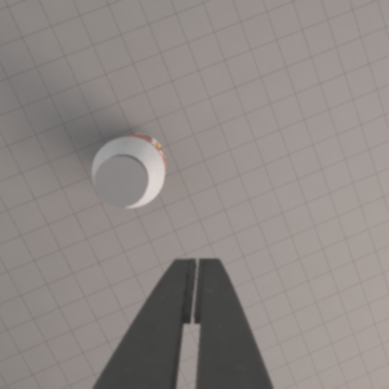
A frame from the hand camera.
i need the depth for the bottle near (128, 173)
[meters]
around 0.24 m
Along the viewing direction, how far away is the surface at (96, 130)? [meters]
around 0.38 m
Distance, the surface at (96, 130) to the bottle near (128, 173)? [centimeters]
around 15 cm
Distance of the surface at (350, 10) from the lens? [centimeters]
around 37 cm
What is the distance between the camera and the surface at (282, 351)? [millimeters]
around 423 mm
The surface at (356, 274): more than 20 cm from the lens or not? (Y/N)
Y
